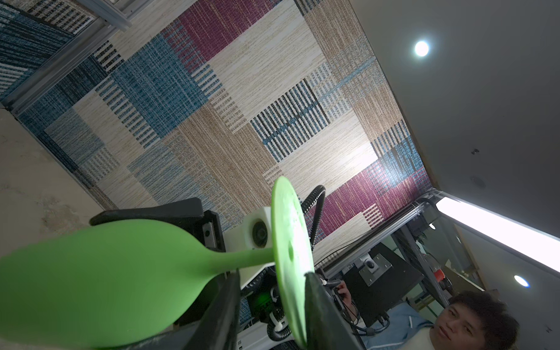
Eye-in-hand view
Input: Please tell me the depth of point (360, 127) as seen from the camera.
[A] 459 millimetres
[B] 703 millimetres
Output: B
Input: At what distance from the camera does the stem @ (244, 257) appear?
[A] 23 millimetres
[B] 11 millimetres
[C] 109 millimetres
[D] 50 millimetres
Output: C
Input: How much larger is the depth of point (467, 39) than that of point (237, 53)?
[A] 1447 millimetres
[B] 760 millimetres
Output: B
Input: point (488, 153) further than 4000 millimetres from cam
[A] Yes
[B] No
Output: B
